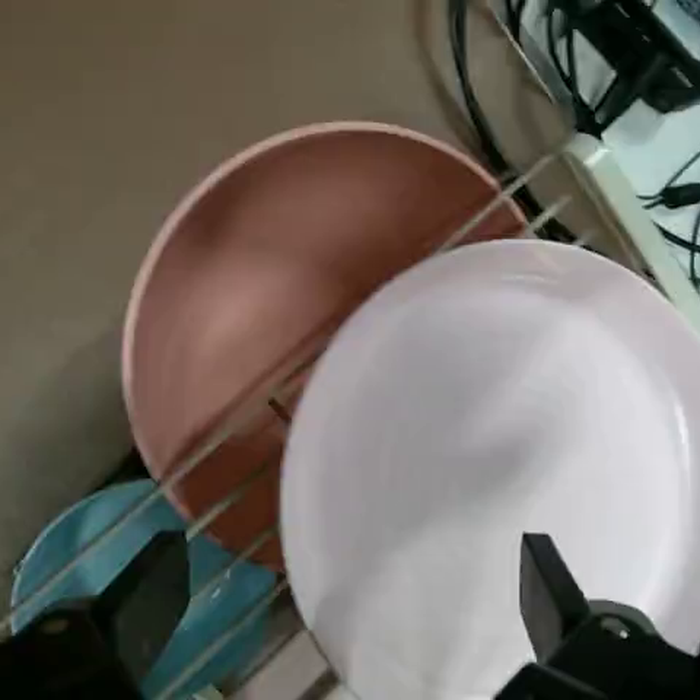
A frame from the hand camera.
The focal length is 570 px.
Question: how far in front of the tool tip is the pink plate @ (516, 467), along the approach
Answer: about 6.4 centimetres

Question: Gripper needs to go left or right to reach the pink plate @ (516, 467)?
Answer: right

